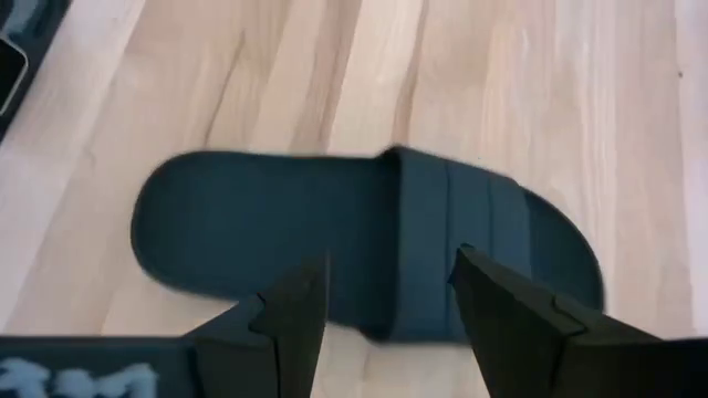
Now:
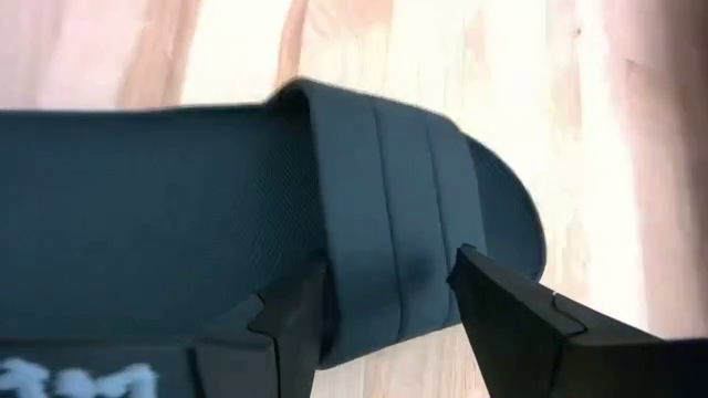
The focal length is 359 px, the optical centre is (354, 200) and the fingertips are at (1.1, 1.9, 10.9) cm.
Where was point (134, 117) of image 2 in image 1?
[288, 160]
